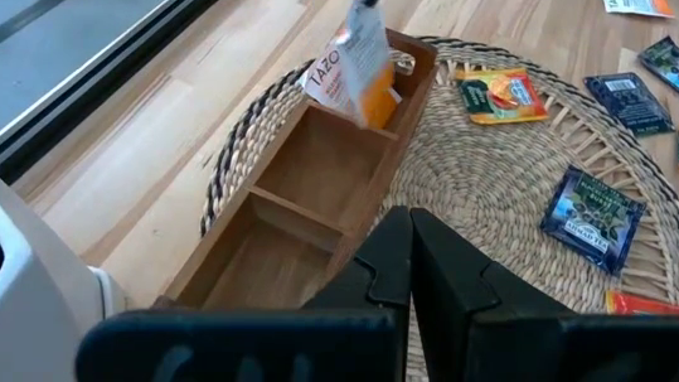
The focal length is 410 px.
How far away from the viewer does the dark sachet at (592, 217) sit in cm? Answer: Roughly 30.9 cm
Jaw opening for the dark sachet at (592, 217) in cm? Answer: Roughly 6.2 cm
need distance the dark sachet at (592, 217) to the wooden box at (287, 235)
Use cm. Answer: Roughly 22.7 cm
